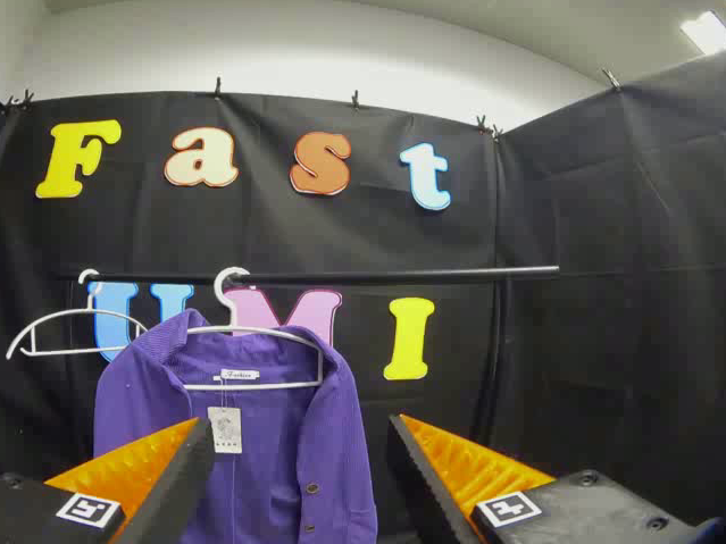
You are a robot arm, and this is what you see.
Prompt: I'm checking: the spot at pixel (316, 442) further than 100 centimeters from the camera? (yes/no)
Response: no

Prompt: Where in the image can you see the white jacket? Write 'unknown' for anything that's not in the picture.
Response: unknown

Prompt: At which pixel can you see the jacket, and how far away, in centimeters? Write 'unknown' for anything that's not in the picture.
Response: (274, 480), 49.6 centimeters

